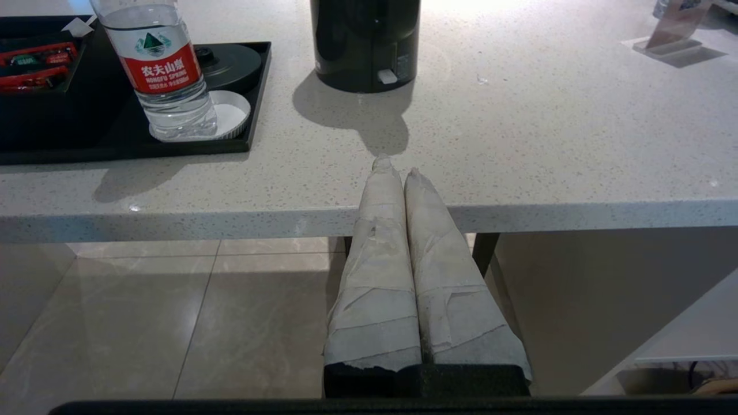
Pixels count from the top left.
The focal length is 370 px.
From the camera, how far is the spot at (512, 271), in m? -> About 1.121 m
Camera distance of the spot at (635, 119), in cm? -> About 43.7 cm
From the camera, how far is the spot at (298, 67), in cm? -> About 50.3 cm
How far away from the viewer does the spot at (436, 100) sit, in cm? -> About 45.6 cm
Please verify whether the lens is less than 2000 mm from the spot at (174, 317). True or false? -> True
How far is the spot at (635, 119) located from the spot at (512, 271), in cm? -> About 75.5 cm
